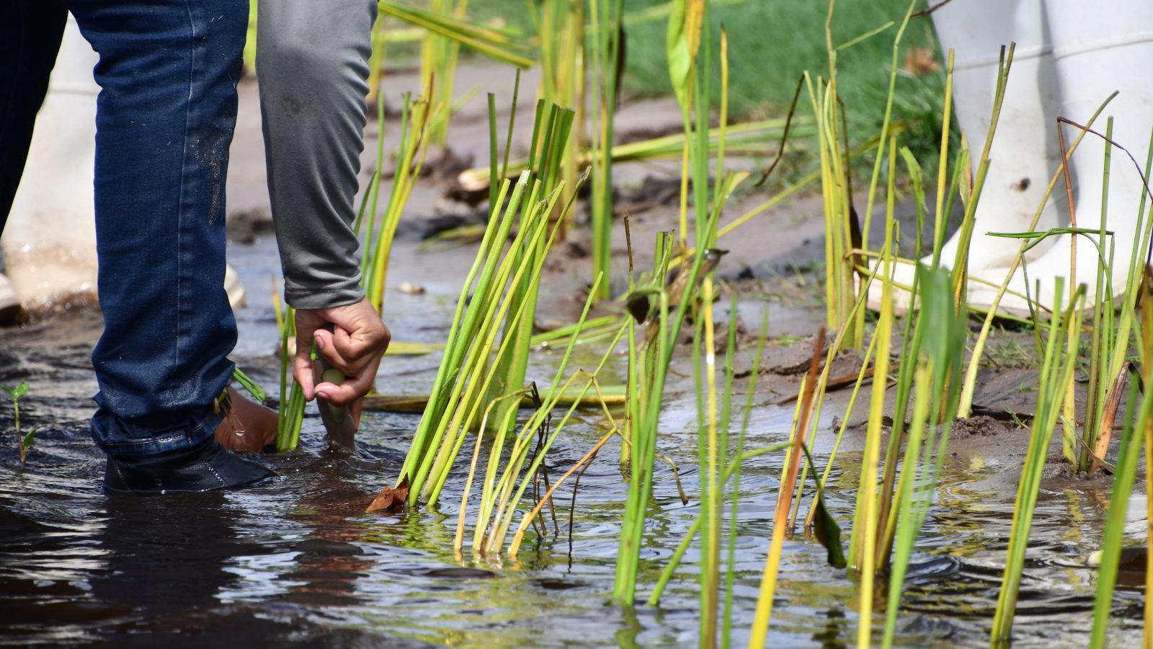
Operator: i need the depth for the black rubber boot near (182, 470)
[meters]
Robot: 2.17 metres
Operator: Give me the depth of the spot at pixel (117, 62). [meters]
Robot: 2.04 metres
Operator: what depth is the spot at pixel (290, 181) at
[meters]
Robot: 2.13 metres
